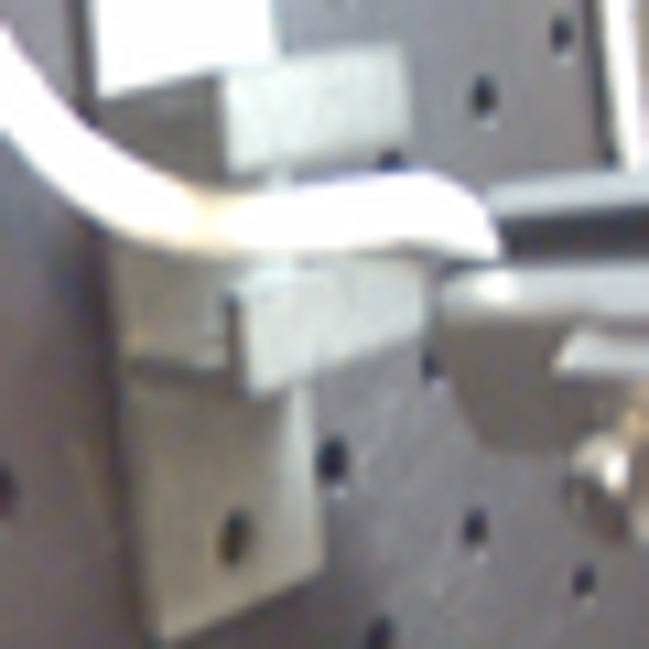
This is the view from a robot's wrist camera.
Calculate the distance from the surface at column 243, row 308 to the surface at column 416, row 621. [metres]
Approx. 0.075 meters

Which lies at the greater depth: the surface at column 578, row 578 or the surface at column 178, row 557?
The surface at column 578, row 578

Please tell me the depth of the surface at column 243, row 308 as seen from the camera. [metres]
Approx. 0.123 meters

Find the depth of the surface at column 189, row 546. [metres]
Approx. 0.148 meters

